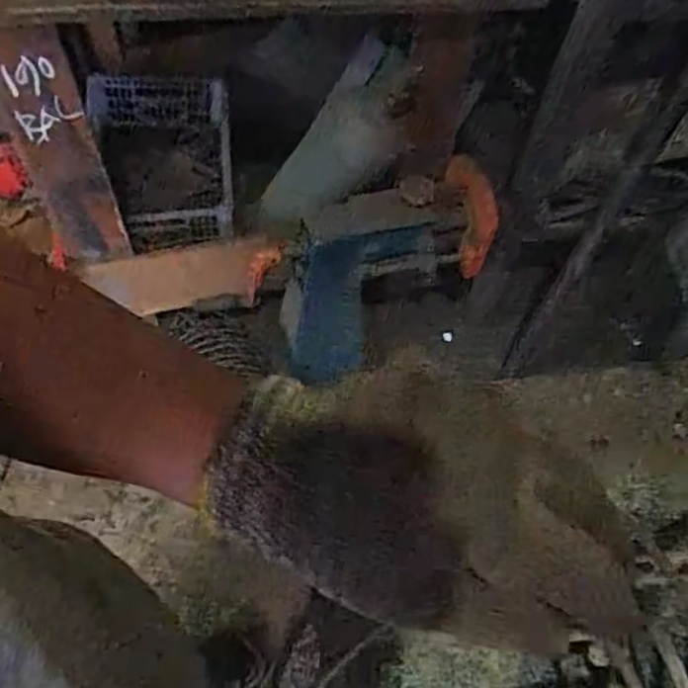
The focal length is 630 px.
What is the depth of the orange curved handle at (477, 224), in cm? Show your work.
Edges: (453, 155), (477, 275)
Physical size: about 22.9 cm
Size in pixels = sqrt((477 - 453)^2 + (275 - 155)^2) = 122 px
Distance from the camera = focal length * physical size / size in pixels = 630 * 22.9 / 122 = 118.3 cm
